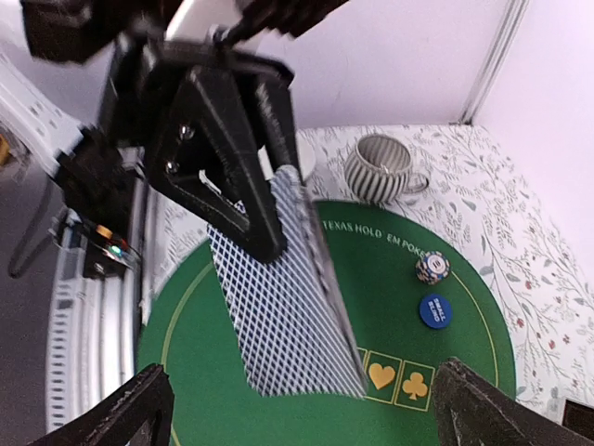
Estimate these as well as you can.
Suppose a person claims the blue disc is closer to the lens than the diamond-backed playing card at (288, 313). Is that person right or wrong? wrong
A robot reported the diamond-backed playing card at (288, 313) as the less distant object compared with the blue disc. Was that report accurate? yes
Which side of the striped cup would I tap, left or right as seen in the image, to move it farther from the diamond-backed playing card at (288, 313)? left
Does hugging the right side of the frame give less or more clearance from the blue disc than hugging the left side? less
Suppose a camera move to centre the blue disc is too large. Which side of centre will the blue disc end up on, right or left? left
Which piece, right or left, would the diamond-backed playing card at (288, 313) land in if the picture were sliced top to bottom at a point between the striped cup and the diamond-backed playing card at (288, 313)? left
